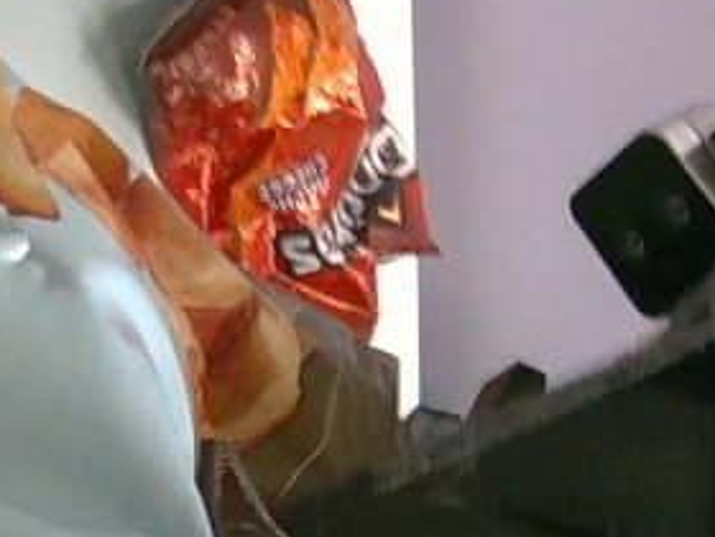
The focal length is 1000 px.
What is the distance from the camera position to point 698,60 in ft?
2.065

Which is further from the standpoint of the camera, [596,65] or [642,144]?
[596,65]

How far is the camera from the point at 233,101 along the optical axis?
0.420 m

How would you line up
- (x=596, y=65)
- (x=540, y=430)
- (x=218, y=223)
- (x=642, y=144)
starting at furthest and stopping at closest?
1. (x=596, y=65)
2. (x=218, y=223)
3. (x=642, y=144)
4. (x=540, y=430)

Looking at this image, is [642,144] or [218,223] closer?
[642,144]

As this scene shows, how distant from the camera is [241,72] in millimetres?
417

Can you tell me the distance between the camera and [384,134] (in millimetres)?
524

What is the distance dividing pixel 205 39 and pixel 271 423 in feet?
0.877

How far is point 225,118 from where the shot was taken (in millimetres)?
425

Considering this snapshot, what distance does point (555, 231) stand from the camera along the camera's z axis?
2.297ft

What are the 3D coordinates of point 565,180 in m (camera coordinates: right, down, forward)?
(0.133, -0.056, 0.686)

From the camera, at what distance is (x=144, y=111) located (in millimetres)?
419

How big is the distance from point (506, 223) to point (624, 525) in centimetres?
56.5

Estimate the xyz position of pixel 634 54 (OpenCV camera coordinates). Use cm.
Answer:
(16.4, -12.7, 64.4)

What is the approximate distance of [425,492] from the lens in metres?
0.150

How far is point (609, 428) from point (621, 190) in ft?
0.389

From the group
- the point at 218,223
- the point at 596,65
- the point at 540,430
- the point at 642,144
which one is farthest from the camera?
the point at 596,65

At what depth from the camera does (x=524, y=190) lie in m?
0.700

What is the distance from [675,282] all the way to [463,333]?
492 mm

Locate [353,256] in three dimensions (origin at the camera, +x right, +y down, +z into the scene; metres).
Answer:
(-0.003, -0.005, 0.493)

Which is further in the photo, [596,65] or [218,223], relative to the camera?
[596,65]

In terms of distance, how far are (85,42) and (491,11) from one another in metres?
0.353
